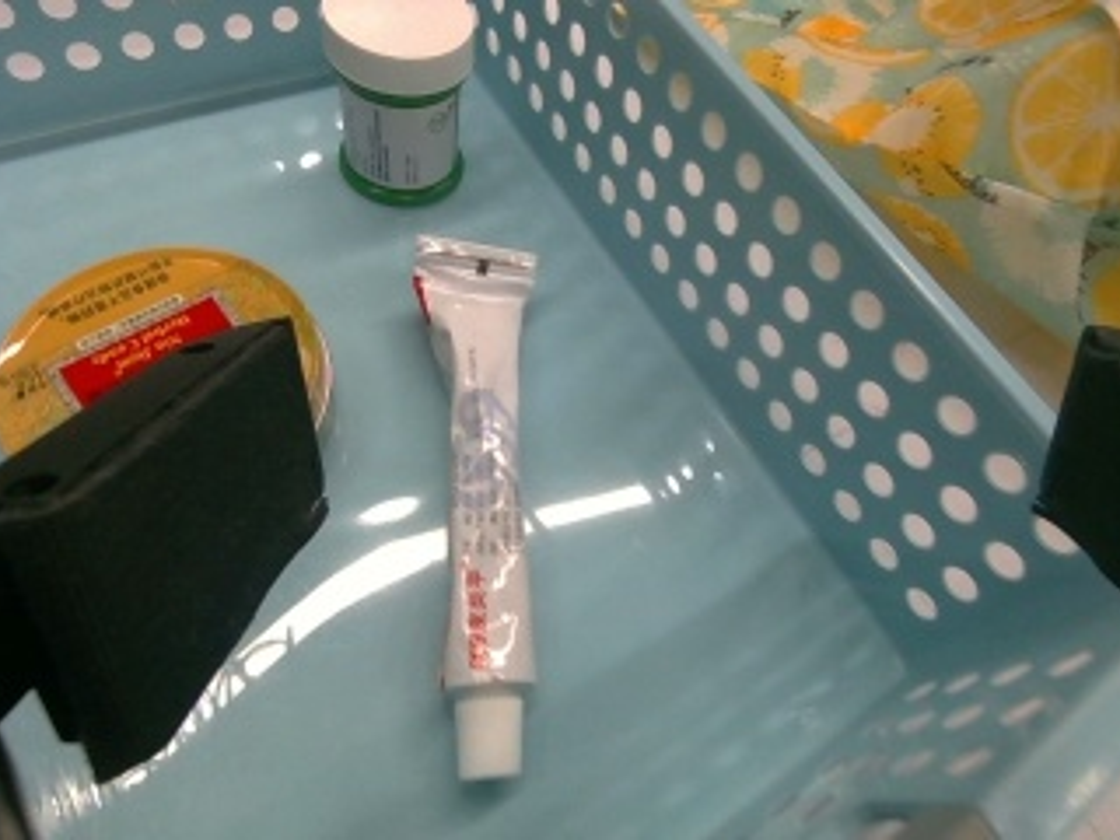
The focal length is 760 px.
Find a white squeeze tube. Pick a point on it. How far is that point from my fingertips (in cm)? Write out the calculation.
Where the fingertips would meet: pixel (663, 387), depth ≈ 10.8 cm
White squeeze tube: pixel (474, 278), depth ≈ 21.4 cm
Ahead = object depth - fingertip depth = 21.4 - 10.8 = 10.6 cm
Right of the fingertips ≈ -4.9 cm
Down from the fingertips ≈ -3.5 cm
Total distance = sqrt(ahead^2 + right^2 + down^2) = sqrt(10.6^2 + (-4.9)^2 + (-3.5)^2) = 12.2 cm
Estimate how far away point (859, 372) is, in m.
0.176
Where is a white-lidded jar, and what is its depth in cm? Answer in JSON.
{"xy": [400, 43], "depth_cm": 19.8}
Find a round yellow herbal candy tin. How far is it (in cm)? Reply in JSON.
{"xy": [148, 302], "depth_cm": 18.2}
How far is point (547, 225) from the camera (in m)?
0.251
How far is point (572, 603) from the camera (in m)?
0.192
